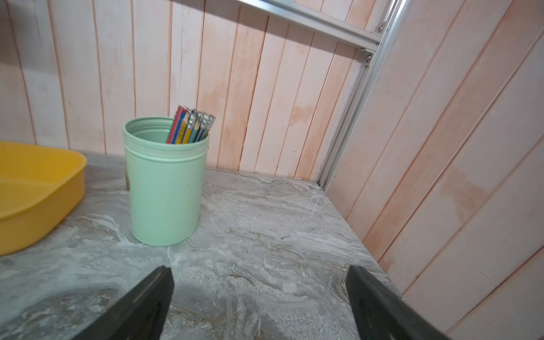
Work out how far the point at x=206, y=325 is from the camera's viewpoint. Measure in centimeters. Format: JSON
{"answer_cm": 22.3}

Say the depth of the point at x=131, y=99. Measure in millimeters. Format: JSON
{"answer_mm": 457}

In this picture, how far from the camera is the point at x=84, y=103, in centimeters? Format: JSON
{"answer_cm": 44.1}

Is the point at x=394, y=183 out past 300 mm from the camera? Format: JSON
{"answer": true}

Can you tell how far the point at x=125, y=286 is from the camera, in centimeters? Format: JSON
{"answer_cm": 23.7}

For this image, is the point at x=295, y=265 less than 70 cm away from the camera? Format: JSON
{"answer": true}

